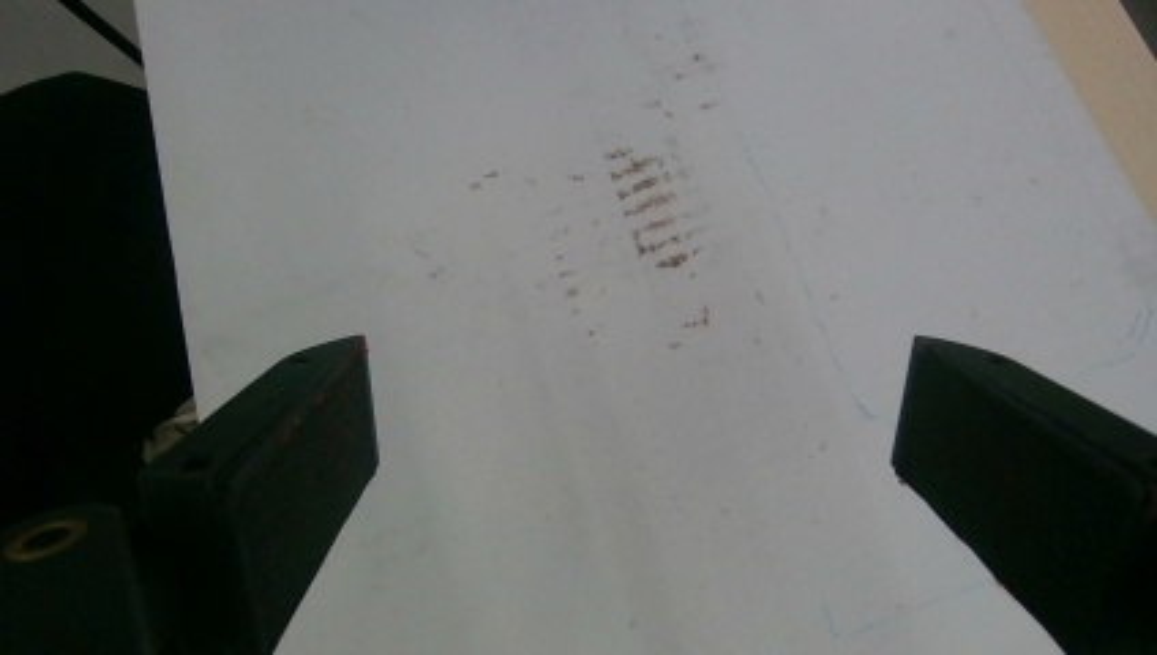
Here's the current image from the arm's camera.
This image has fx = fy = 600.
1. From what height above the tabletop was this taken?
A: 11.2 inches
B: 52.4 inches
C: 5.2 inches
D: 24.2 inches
A
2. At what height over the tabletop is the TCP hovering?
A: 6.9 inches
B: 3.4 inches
A
